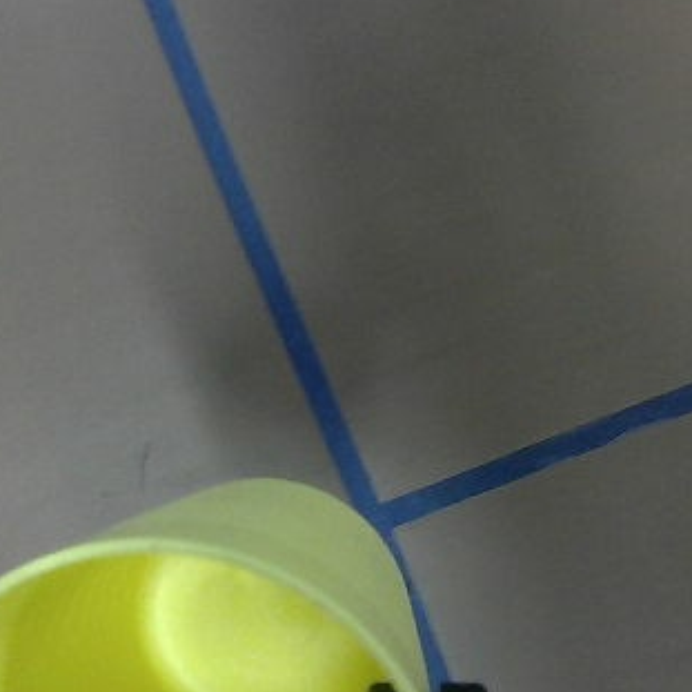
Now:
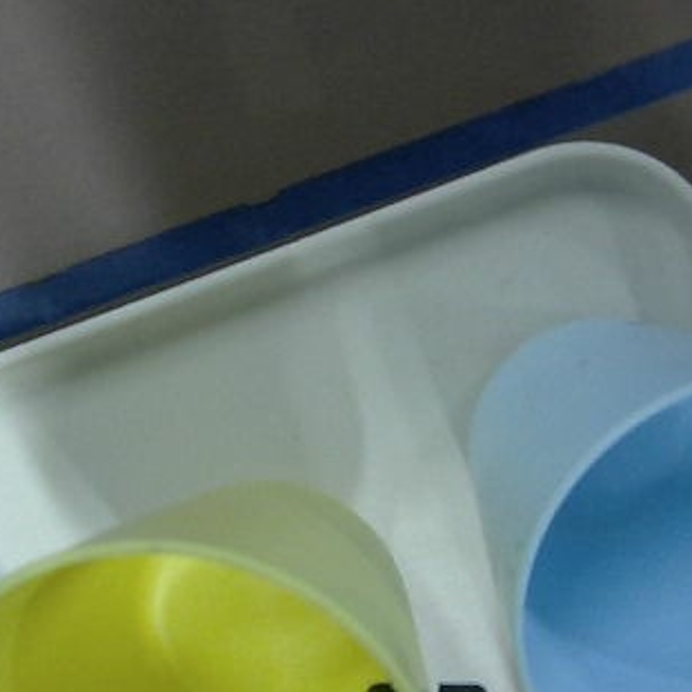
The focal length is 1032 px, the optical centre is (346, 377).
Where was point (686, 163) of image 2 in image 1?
hidden
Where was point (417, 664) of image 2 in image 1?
moved
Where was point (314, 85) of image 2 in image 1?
hidden
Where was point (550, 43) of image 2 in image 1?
hidden
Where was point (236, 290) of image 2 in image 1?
hidden
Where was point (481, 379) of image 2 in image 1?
out of view
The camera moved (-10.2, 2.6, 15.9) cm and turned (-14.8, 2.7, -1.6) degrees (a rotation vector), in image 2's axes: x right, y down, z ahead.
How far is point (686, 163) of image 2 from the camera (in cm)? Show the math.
In image 1: hidden, so can't triangulate
Depth ≈ 22.9 cm
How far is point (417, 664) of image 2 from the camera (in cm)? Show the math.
In image 1: it moved, so can't triangulate
Depth ≈ 16.0 cm
